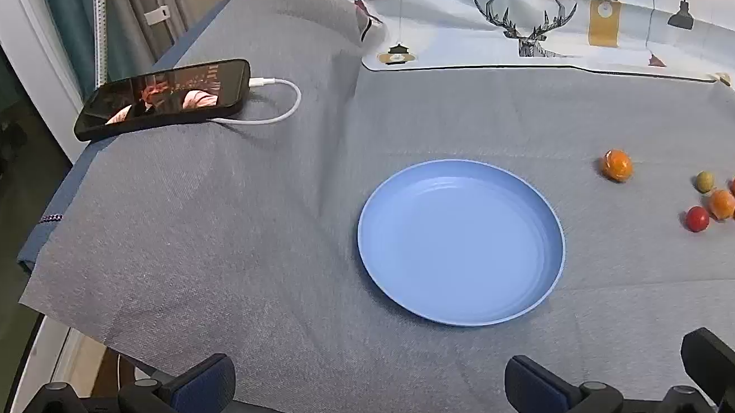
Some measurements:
Prompt: Drawing a vertical line through the phone, how many of the orange fruit near column 615, row 163 and the phone lie strictly to its right in the picture: none or one?
A. one B. none
Response: A

Prompt: To push the orange fruit near column 615, row 163 away from the phone, should I put my hand on the right or left side of the orange fruit near column 615, row 163, as seen from the camera?
A. left B. right
Response: A

